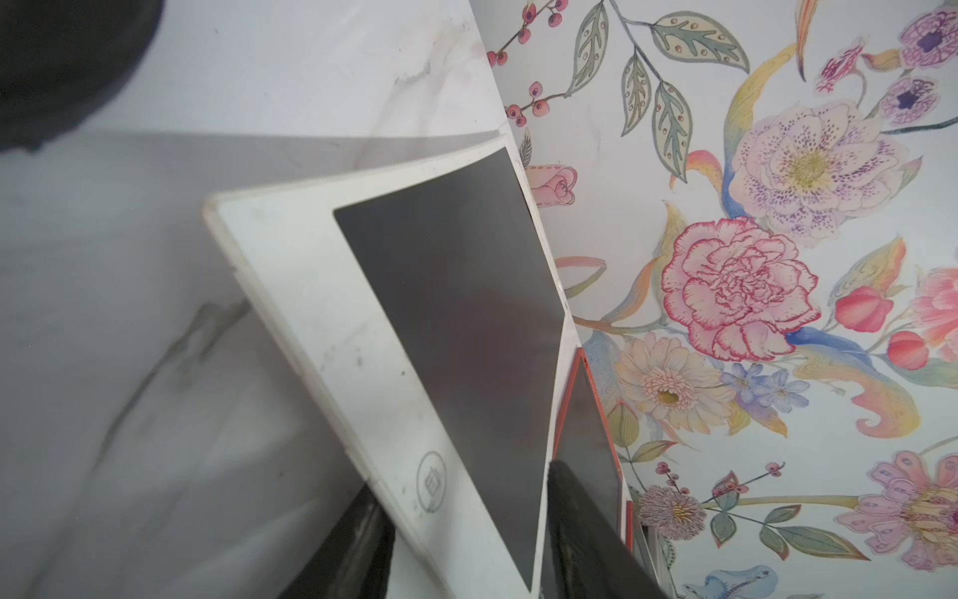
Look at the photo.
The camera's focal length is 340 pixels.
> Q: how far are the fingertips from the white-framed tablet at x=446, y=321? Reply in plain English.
I'd put it at 1.8 inches.
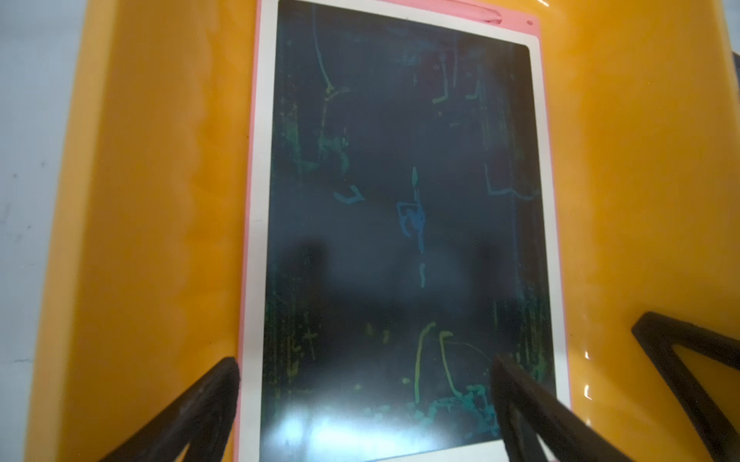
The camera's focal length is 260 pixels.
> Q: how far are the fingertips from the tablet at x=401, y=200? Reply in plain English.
I'd put it at 3.2 inches.
